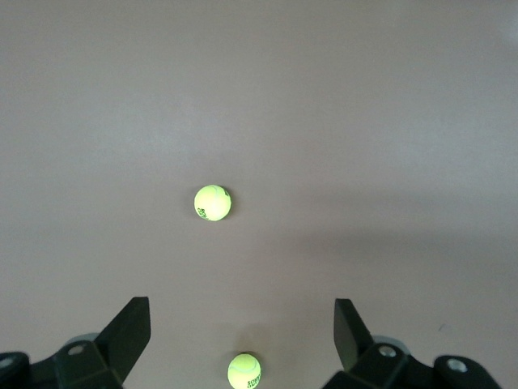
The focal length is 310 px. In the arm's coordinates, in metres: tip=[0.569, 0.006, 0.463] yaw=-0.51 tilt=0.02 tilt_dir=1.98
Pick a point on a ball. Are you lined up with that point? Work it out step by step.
Ball: at (213, 202)
Where the gripper would land: (259, 210)
Gap right in the picture ≈ -0.084 m
Gap up in the picture ≈ 0.023 m
Picture right, in the arm's axes = (cos(yaw), sin(yaw)) = (cos(-0.51), sin(-0.51)) = (0.873, -0.488)
Picture up, in the arm's axes = (-sin(yaw), cos(yaw)) = (0.488, 0.873)
Move = gap right * picture right + gap up * picture up = -0.084 * (0.873, -0.488) + 0.023 * (0.488, 0.873) = (-0.062, 0.061) m
Target = tip + move = (0.569, 0.006) + (-0.062, 0.061) = (0.507, 0.067) m
Length of the move = sqrt((-0.062)^2 + 0.061^2) = 0.087 m
Lined up (within 0.02 m)? 0.087 >= 0.02, so no
